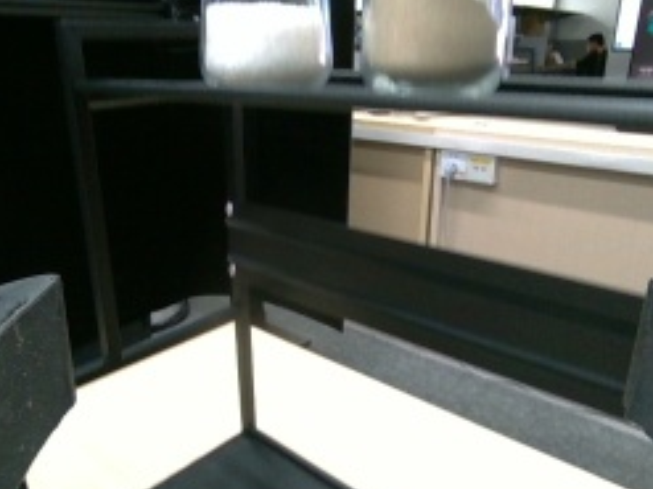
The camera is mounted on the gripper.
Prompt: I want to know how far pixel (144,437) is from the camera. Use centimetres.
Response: 49.9 centimetres.

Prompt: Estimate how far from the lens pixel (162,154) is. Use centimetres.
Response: 143.5 centimetres.

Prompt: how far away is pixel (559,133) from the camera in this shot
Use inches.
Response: 61.1 inches.

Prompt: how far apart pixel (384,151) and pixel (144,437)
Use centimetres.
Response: 136.9 centimetres.

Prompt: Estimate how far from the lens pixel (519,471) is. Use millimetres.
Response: 480 millimetres.

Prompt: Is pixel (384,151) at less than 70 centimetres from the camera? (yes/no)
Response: No.

